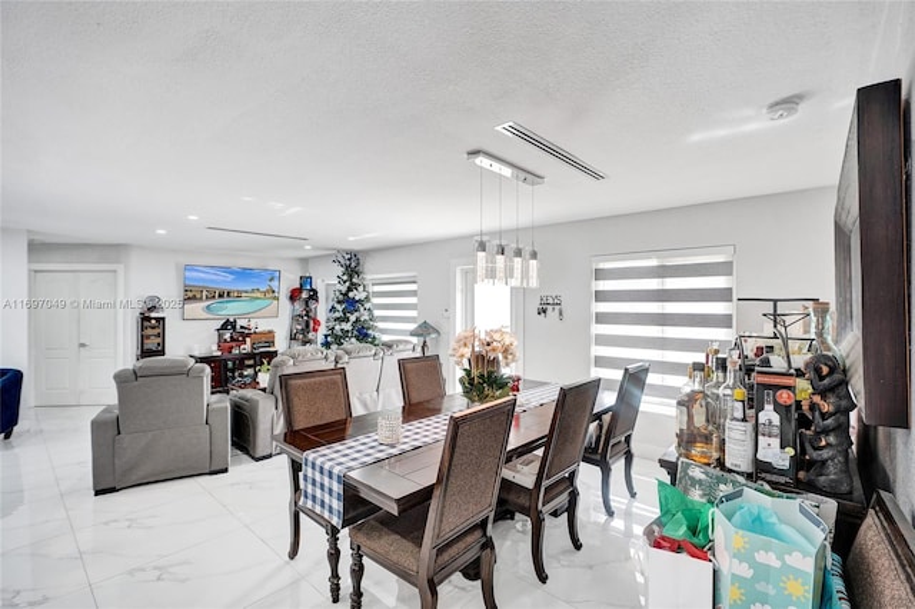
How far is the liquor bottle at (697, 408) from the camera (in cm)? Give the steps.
Opposite edges: (695, 362), (704, 464)
Real size ≈ 33.9 cm
Size in pixels = √((704 − 695)² + (464 − 362)²) = 102 px
Focal length ≈ 430 px
Depth = focal length × real size / size in pixels = 430 × 33.9 / 102 = 142.9 cm
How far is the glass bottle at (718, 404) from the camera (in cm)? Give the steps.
Opposite edges: (718, 355), (718, 465)
Real size ≈ 36.3 cm
Size in pixels = 465 − 355 = 110 px
Depth = focal length × real size / size in pixels = 430 × 36.3 / 110 = 141.9 cm
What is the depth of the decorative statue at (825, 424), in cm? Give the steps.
Opposite edges: (830, 353), (826, 493)
Real size ≈ 36.8 cm
Size in pixels = √((830 − 826)² + (493 − 353)²) = 140 px
Depth = focal length × real size / size in pixels = 430 × 36.8 / 140 = 113.0 cm
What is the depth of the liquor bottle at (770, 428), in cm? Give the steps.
Opposite edges: (769, 390), (768, 463)
Real size ≈ 20.0 cm
Size in pixels = √((769 − 768)² + (463 − 390)²) = 73 px
Depth = focal length × real size / size in pixels = 430 × 20.0 / 73 = 117.8 cm
